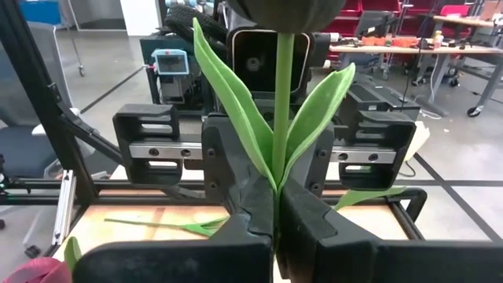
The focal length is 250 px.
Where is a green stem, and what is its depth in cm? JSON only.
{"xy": [285, 38], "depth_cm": 8.2}
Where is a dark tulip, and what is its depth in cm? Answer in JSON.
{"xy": [287, 16], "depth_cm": 7.5}
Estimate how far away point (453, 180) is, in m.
2.040
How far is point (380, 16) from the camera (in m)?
3.144
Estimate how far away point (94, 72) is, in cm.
402.6
